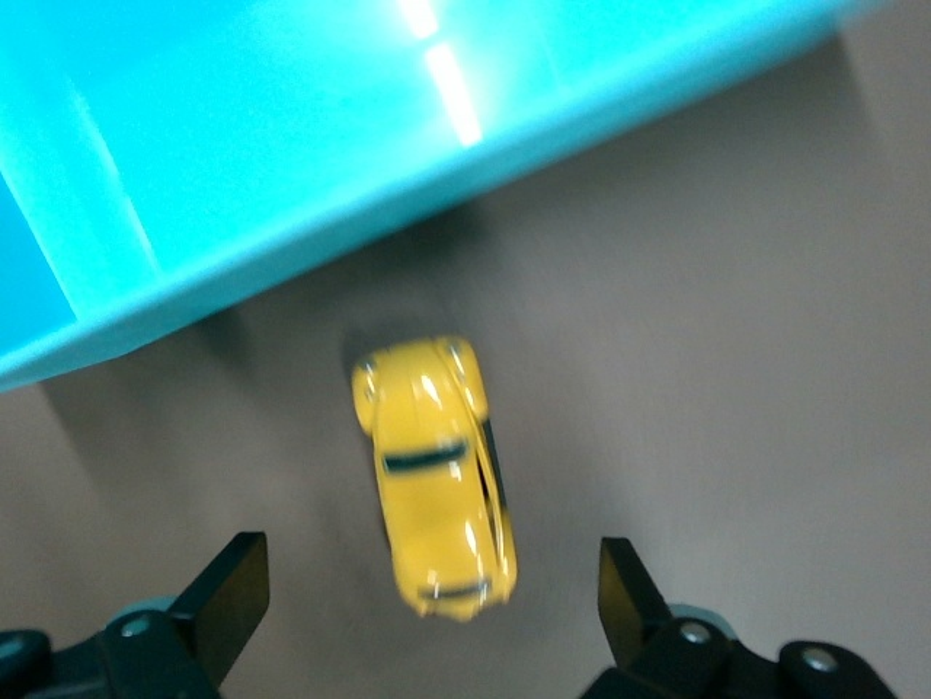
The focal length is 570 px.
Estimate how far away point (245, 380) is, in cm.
22.2
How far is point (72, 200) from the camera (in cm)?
21.8
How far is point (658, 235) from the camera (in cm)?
21.4
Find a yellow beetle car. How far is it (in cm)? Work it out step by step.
Location: (418, 392)
Opposite edges: (407, 344), (471, 616)
Size in pixels = √((471 - 407)² + (616 - 344)²) = 279 px
Real size ≈ 9.9 cm
Distance = focal length · real size / size in pixels = 570 · 9.9 / 279 = 20.2 cm
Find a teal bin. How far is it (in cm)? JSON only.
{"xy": [198, 152], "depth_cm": 21.4}
